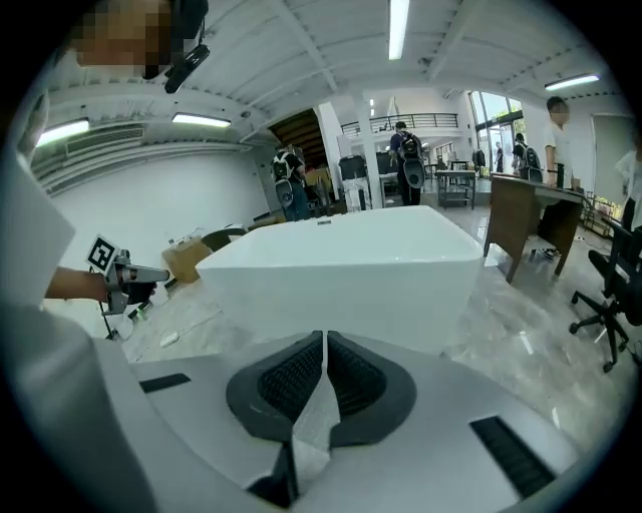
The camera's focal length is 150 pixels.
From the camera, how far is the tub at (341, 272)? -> 0.46 m
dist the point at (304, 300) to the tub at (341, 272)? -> 0.22 m
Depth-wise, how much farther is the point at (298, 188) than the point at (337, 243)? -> 1.55 m
